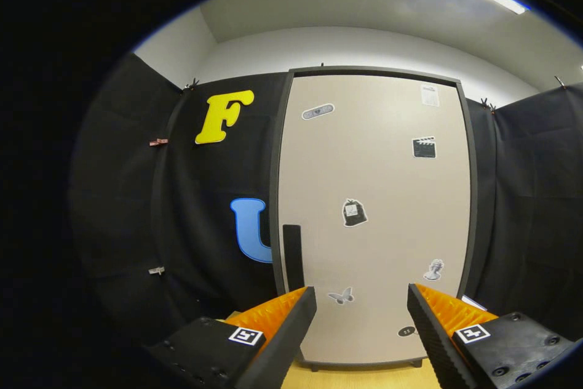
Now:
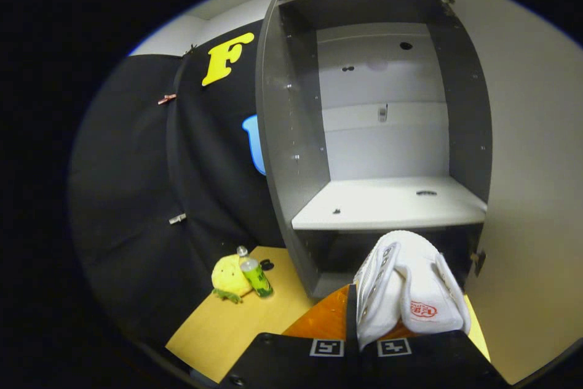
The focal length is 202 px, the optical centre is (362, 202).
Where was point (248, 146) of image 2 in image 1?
[234, 227]
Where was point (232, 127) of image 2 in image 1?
[220, 202]
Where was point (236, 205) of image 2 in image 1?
[214, 272]
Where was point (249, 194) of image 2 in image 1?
[226, 265]
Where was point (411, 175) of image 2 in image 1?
hidden
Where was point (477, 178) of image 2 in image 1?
hidden
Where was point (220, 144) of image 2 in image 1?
[206, 215]
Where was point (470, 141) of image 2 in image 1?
hidden
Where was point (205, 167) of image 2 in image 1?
[190, 231]
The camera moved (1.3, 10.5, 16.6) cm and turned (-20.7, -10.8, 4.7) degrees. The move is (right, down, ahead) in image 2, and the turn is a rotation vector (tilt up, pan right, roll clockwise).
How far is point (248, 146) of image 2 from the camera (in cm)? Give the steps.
Match in image 1: (234, 227)
Lens distortion: too large to triangulate
Depth by eye ≈ 61.9 cm
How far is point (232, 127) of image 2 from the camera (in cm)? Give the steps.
Match in image 1: (220, 202)
Lens distortion: too large to triangulate
Depth by eye ≈ 58.5 cm
